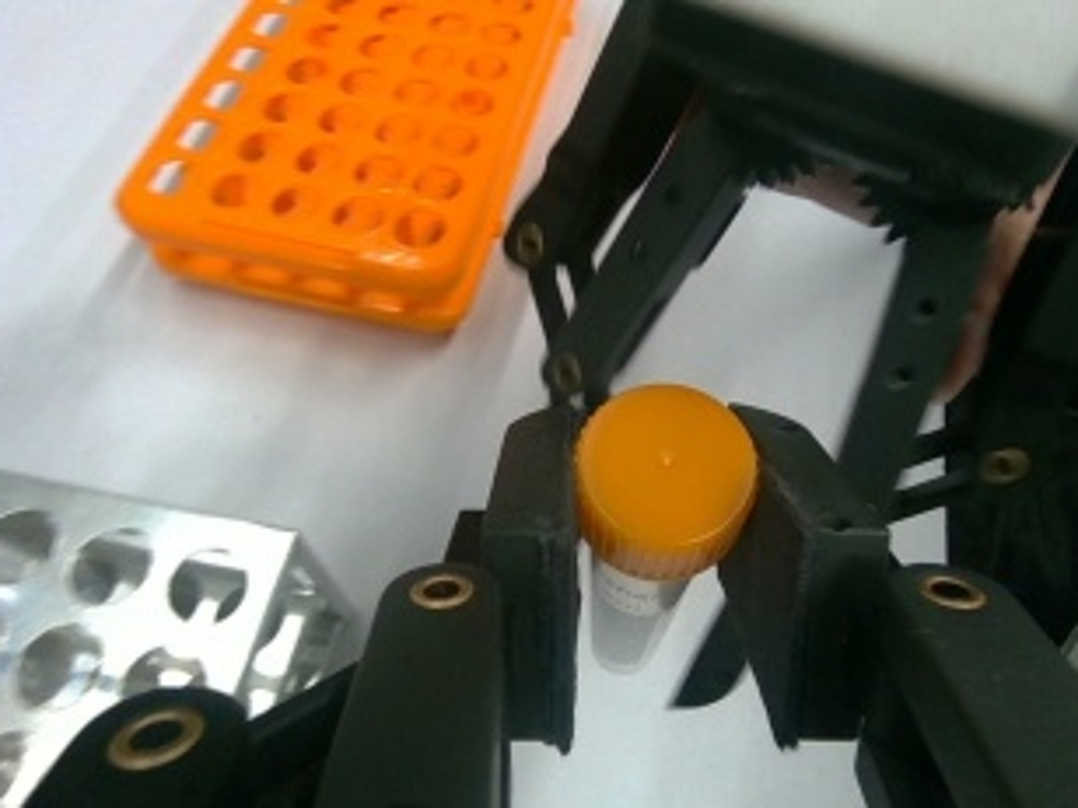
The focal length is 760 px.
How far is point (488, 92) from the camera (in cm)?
30.0
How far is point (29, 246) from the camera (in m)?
0.31
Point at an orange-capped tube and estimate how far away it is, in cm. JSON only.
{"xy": [666, 452], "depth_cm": 9.1}
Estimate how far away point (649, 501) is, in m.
0.09
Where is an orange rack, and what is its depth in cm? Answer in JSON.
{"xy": [316, 190], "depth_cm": 26.9}
